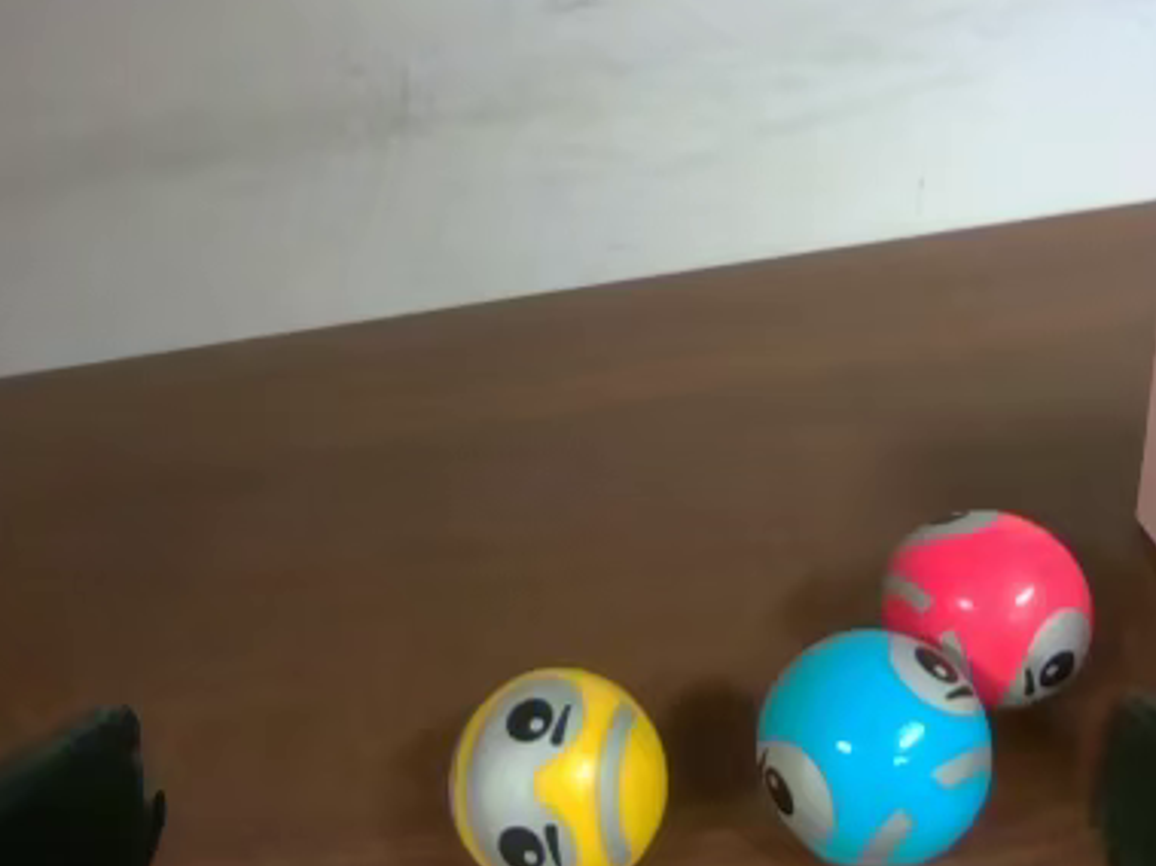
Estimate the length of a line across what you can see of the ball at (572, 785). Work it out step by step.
Actual span ≈ 5.6 cm
Opposite edges: (449, 785), (666, 785)
Span in the image = 666 - 449 = 217 px
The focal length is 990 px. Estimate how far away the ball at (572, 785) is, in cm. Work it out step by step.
Distance = focal length * actual span / span in the image = 990 * 5.6 / 217 = 25.5 cm
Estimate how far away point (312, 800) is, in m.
0.310
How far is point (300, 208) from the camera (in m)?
0.616
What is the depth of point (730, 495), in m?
0.415
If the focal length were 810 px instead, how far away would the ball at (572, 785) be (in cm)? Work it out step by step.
Distance = focal length * actual span / span in the image = 810 * 5.6 / 217 = 20.9 cm
